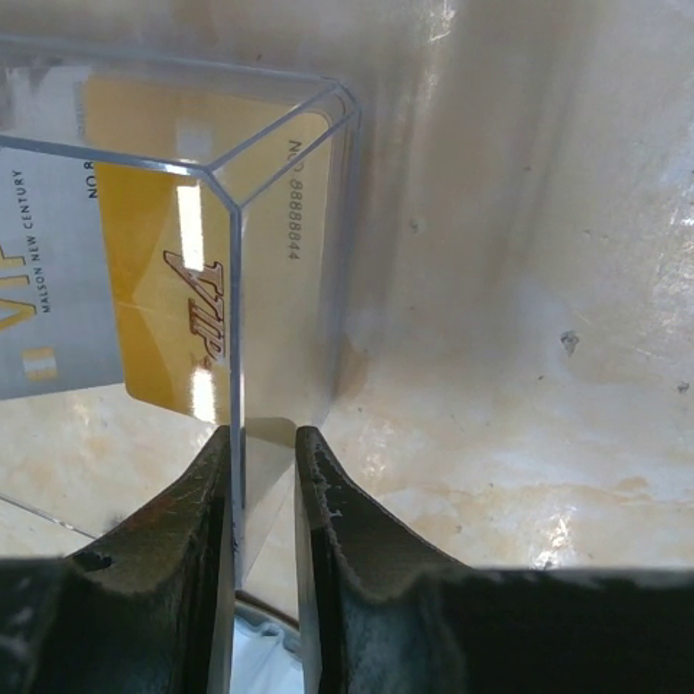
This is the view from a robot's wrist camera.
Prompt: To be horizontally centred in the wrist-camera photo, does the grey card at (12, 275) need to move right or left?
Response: Right

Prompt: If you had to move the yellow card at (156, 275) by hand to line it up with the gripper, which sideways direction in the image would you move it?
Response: Right

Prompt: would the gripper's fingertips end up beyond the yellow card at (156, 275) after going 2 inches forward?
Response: Yes

